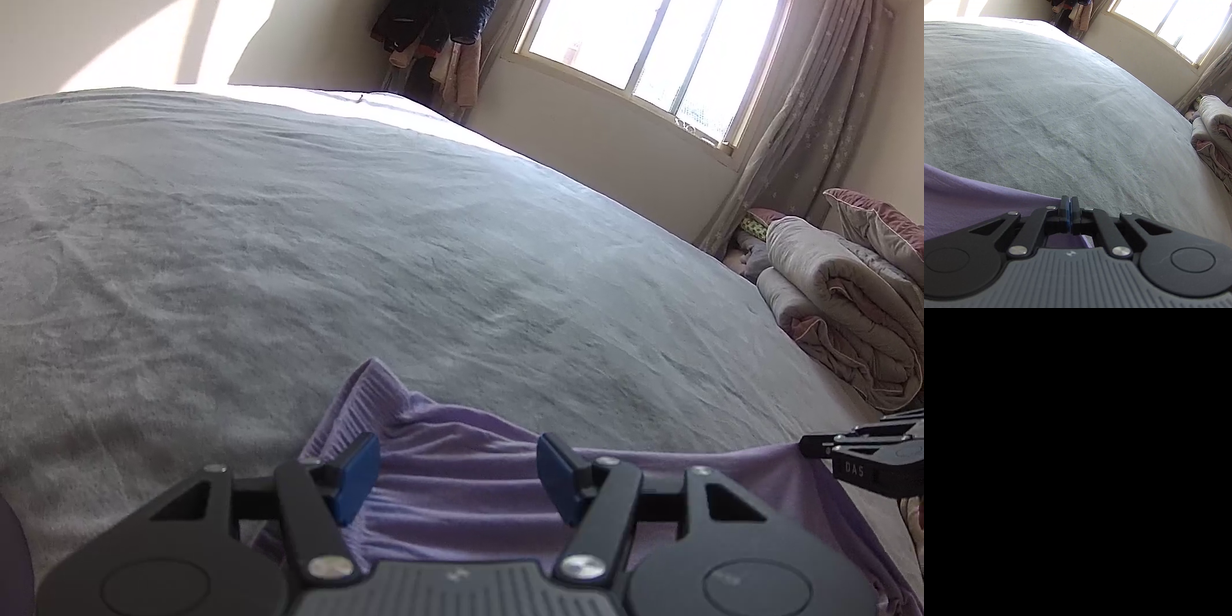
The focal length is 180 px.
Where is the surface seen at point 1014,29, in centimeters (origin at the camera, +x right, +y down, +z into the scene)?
(-33.8, -68.4, 74.0)

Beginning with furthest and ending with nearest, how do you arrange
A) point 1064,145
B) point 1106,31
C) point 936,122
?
point 1106,31, point 1064,145, point 936,122

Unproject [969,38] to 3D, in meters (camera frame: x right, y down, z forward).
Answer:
(-0.383, -0.419, 0.441)

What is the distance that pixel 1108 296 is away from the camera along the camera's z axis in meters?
0.036

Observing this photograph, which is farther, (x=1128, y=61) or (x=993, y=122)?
(x=1128, y=61)

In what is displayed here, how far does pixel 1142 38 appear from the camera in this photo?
178.8cm

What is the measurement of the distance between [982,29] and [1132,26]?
196.4 centimetres

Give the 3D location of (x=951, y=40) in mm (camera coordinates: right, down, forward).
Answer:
(-423, -396, 390)

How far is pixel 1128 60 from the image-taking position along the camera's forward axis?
6.545 ft

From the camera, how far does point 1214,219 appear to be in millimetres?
374

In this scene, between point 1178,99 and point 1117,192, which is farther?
point 1178,99

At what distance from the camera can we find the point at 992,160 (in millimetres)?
203

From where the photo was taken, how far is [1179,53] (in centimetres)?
170.2

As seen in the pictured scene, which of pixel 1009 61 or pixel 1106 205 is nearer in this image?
pixel 1106 205

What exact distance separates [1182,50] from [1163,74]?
50.6 cm

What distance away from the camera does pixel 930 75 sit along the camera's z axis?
0.240 meters

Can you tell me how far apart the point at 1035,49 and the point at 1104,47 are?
1842 mm

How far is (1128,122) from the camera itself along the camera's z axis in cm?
48.1

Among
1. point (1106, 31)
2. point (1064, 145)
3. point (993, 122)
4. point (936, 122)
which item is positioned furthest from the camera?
point (1106, 31)

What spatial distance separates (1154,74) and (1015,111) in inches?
86.09

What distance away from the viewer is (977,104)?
0.254 meters

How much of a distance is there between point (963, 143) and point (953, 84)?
0.161 m

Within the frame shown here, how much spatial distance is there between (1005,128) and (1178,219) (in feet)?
1.186
